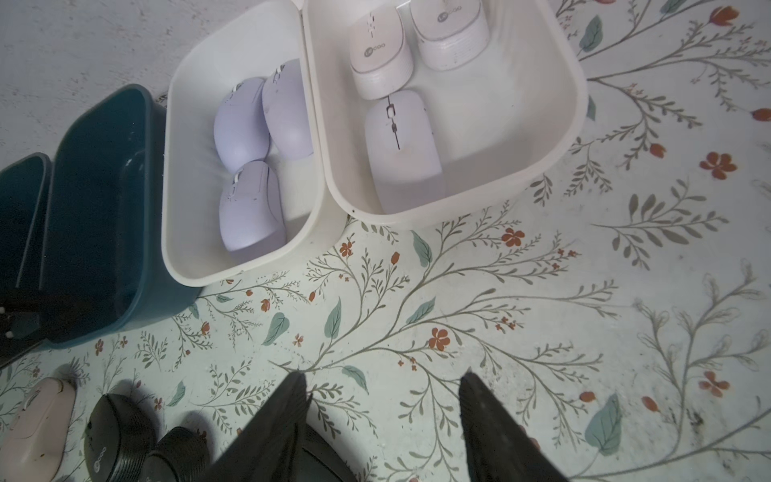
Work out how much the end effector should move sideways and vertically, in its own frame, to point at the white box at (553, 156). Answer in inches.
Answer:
right 3.6in, up 2.3in
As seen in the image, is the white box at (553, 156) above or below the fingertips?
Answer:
above
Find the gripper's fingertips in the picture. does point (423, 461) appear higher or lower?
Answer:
lower
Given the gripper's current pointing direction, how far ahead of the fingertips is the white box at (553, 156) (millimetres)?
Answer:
86mm
